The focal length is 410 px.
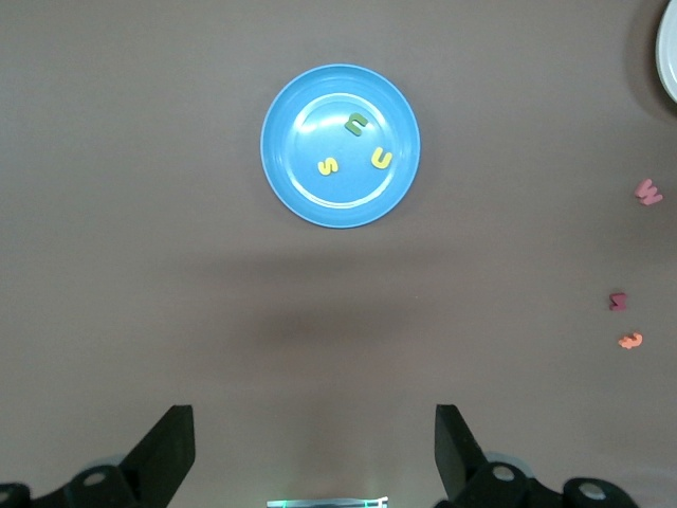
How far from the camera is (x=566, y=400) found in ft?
2.054

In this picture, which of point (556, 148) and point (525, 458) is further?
point (525, 458)

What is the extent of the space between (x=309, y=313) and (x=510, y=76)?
0.408 m

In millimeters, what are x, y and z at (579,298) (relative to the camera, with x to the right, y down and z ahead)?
(342, 58, 588)

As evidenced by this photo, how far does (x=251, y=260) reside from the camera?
0.561m

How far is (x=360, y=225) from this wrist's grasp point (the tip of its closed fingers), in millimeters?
400

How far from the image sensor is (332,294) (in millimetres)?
576

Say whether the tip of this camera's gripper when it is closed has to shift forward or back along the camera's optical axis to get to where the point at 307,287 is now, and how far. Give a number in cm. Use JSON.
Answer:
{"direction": "forward", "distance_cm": 40.8}

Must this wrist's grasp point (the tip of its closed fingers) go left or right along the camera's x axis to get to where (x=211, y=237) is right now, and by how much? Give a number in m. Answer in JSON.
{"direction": "left", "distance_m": 0.166}

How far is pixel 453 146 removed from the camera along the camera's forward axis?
53.4 cm

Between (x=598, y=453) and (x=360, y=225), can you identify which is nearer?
(x=360, y=225)

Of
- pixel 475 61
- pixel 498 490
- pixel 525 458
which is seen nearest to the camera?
pixel 498 490

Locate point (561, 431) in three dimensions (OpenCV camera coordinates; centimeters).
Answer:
(34.4, 27.1, 63.8)

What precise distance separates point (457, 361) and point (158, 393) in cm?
44.6

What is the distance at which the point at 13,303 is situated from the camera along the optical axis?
566 mm

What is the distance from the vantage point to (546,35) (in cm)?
50.5

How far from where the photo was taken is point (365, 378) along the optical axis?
1.991 feet

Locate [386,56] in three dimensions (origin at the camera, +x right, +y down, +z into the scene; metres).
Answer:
(0.056, -0.251, 0.506)

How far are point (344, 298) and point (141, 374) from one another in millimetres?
318

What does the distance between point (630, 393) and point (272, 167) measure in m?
0.633

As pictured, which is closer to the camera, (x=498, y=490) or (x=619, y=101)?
(x=498, y=490)

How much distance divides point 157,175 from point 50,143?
0.138m

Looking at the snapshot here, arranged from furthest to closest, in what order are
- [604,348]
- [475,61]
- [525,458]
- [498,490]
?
[525,458] → [604,348] → [475,61] → [498,490]

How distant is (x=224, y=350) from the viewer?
59.1 cm

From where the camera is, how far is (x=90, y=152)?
1.714ft

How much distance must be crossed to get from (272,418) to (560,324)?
1.474 ft

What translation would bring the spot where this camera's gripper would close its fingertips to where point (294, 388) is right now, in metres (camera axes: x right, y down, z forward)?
(-0.060, 0.131, 0.444)
